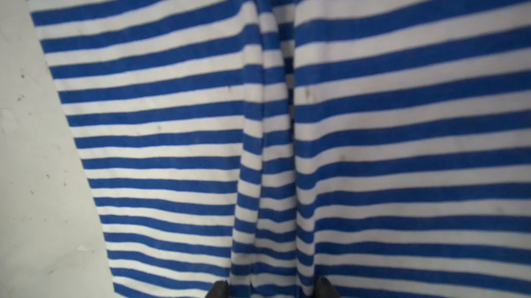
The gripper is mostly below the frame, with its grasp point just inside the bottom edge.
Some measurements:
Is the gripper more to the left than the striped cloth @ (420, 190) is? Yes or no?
Yes
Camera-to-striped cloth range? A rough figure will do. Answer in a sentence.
The camera is separated from the striped cloth by 3 inches.
